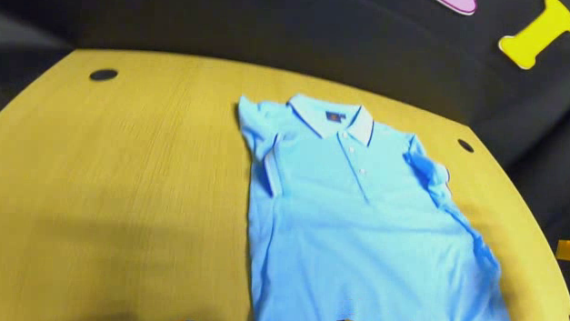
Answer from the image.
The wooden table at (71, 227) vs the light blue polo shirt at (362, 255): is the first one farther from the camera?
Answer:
no
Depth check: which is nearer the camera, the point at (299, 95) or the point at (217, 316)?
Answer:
the point at (217, 316)
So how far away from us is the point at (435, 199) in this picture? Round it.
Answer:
42 cm
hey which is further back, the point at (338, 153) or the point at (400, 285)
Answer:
the point at (338, 153)
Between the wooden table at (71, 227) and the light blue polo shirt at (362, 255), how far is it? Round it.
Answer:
30 cm
